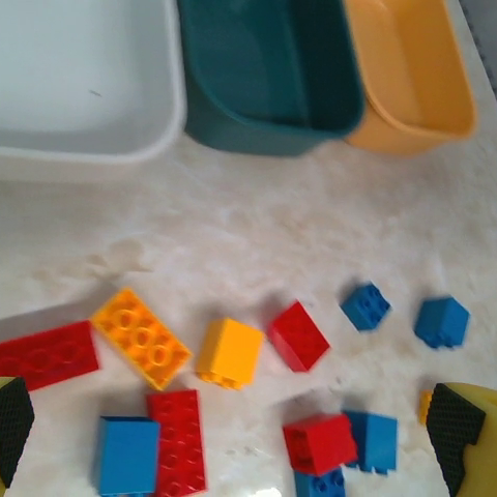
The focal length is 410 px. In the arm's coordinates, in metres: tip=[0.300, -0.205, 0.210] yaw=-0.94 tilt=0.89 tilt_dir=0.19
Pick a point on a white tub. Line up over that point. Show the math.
White tub: pixel (36, 93)
Where the gripper would land: (87, 391)
Error right in the image ≈ -0.060 m
Error up in the image ≈ 0.203 m
Image right, in the arm's axes = (cos(yaw), sin(yaw)) = (cos(-0.94), sin(-0.94)) = (0.590, -0.808)
Image up, in the arm's axes = (-sin(yaw), cos(yaw)) = (0.808, 0.590)
Move = error right · image right + error up · image up = -0.060 · (0.590, -0.808) + 0.203 · (0.808, 0.590) = (0.129, 0.168) m
Goal = tip + move = (0.300, -0.205) + (0.129, 0.168) = (0.429, -0.037) m
Distance to move = √(0.129² + 0.168²) = 0.212 m
Already lined up (within 0.02 m)? 0.212 ≥ 0.02, so no
